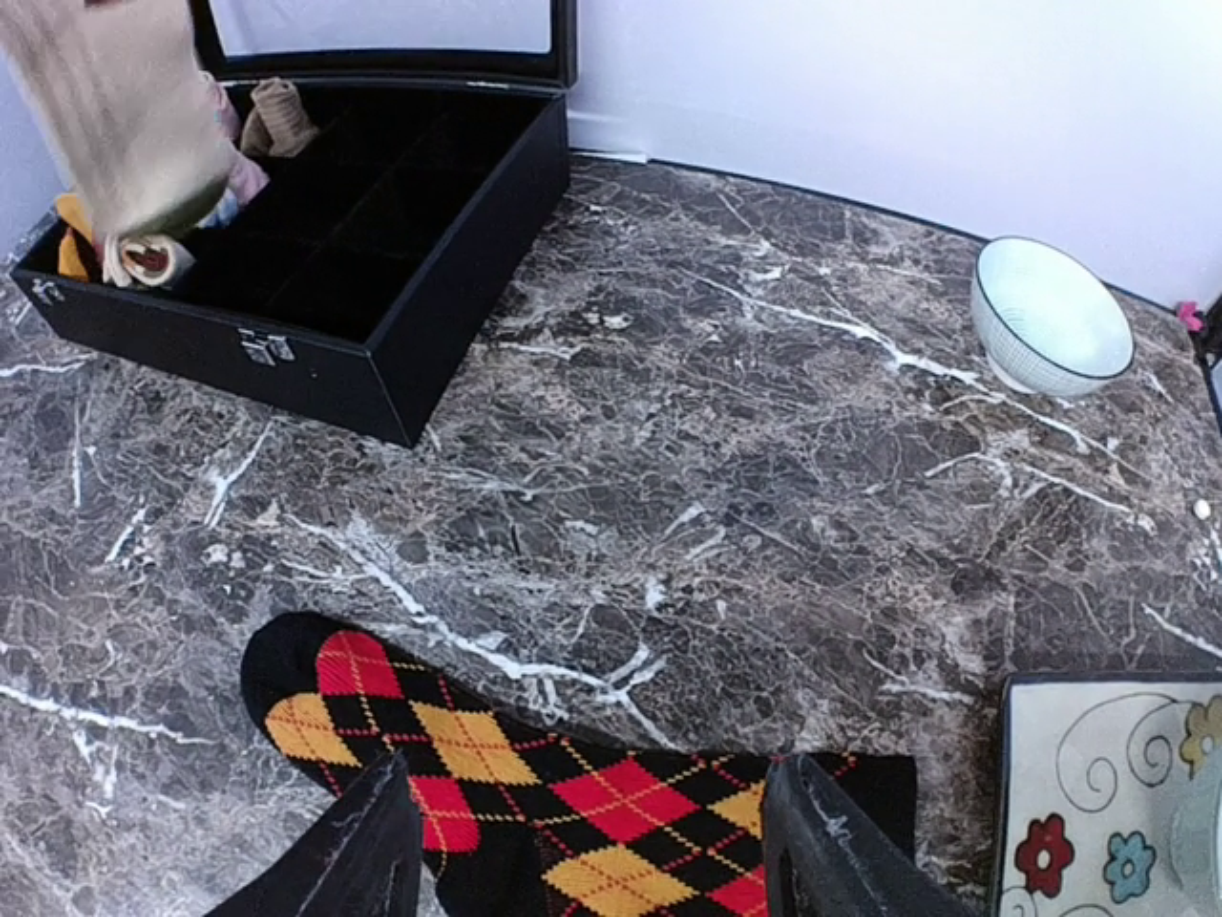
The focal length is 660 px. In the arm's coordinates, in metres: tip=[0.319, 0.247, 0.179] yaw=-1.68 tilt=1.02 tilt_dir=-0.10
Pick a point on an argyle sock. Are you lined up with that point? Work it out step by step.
Argyle sock: at (545, 822)
Spot straight below the gripper: (603, 819)
Offset right in the picture ≈ -0.023 m
Offset up in the picture ≈ -0.002 m
Picture right, in the arm's axes = (cos(yaw), sin(yaw)) = (cos(-1.68), sin(-1.68)) = (-0.109, -0.994)
Picture up, in the arm's axes = (-sin(yaw), cos(yaw)) = (0.994, -0.109)
Move = offset right × picture right + offset up × picture up = -0.023 × (-0.109, -0.994) + (-0.002) × (0.994, -0.109) = (0.001, 0.023) m
Goal = tip + move = (0.319, 0.247) + (0.001, 0.023) = (0.320, 0.270) m
Length of the move = √(0.001² + 0.023²) = 0.023 m
Lined up (within 0.02 m)? 0.023 ≥ 0.02, so no
